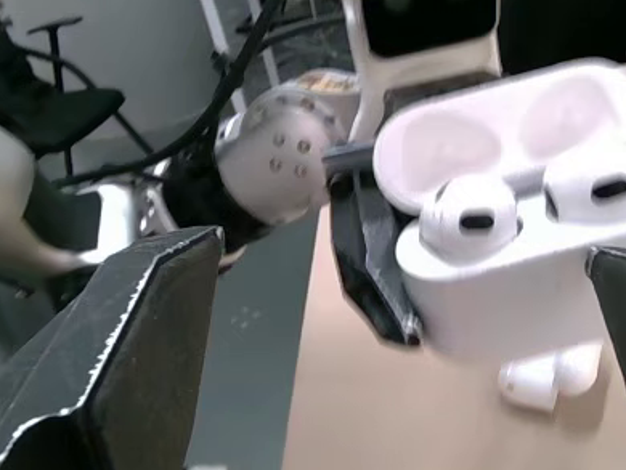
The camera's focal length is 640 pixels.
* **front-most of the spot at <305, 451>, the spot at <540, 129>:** The spot at <540, 129>
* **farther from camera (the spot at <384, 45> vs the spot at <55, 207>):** The spot at <55, 207>
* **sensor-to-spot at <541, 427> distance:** 12 in
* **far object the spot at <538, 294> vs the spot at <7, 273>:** The spot at <7, 273>
